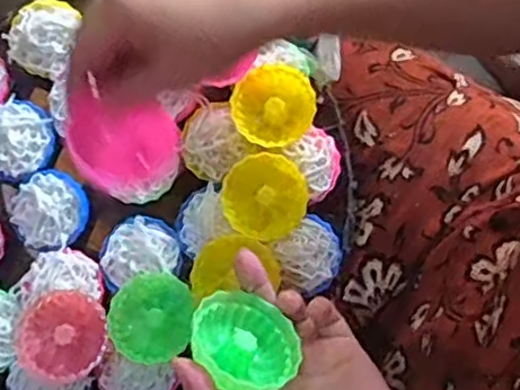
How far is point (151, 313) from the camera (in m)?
0.484
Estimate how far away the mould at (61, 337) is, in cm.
49.3
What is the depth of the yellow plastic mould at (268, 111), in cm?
52.0
